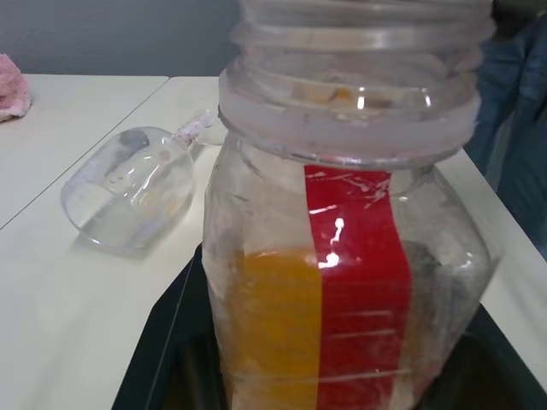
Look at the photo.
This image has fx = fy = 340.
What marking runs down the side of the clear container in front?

A shiny red vertical stripe, like a strip of tape, runs down its side.

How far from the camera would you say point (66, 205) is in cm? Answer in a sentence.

From where the picture was taken, point (66, 205) is about 22.7 centimetres away.

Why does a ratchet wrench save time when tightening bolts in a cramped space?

It lets you swing the handle back without lifting the wrench off the bolt.

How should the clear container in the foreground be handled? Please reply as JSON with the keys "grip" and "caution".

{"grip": "hold it gently around the sides", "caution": "keep it upright and avoid squeezing hard"}

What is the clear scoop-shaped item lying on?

The clear scoop-shaped item is lying on the white tabletop.

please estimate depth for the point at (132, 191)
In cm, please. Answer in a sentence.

The range from the camera to the point at (132, 191) is 24.6 centimetres.

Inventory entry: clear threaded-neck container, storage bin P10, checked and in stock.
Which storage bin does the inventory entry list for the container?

Bin P10

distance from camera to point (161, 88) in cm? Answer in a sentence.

The distance from the camera to point (161, 88) comes out to 52.5 centimetres.

